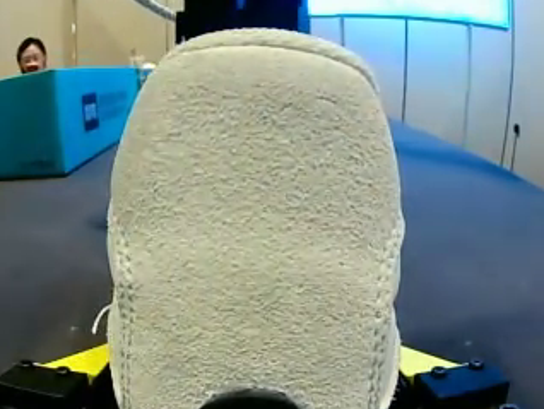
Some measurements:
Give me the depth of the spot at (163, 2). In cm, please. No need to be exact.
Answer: Around 214 cm.
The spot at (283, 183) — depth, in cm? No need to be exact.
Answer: Roughly 7 cm.
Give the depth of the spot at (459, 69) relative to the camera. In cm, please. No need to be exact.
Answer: It's about 194 cm away.
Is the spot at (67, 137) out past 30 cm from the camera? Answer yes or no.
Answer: yes
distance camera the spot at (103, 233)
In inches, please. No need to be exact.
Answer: 10 in.
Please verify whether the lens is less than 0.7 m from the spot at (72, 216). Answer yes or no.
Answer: yes
